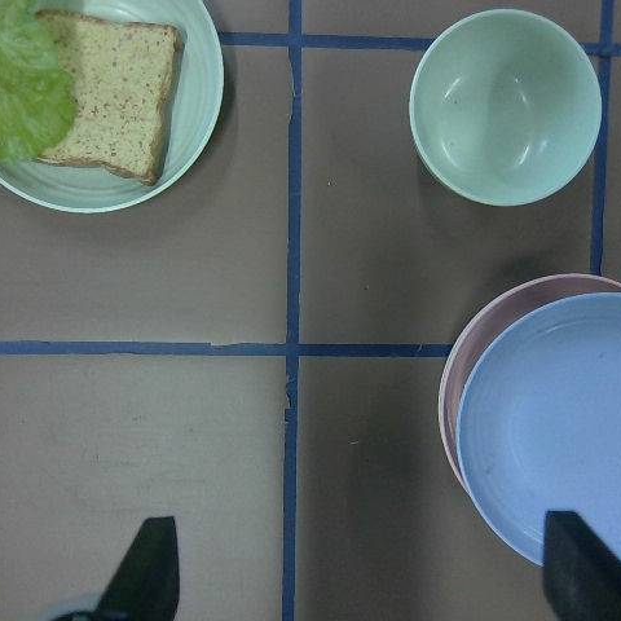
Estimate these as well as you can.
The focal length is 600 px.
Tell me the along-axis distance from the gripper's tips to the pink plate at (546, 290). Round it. roughly 0.30 metres
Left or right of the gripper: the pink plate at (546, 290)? right
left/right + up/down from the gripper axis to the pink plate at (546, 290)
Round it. 0.17 metres right and 0.04 metres up
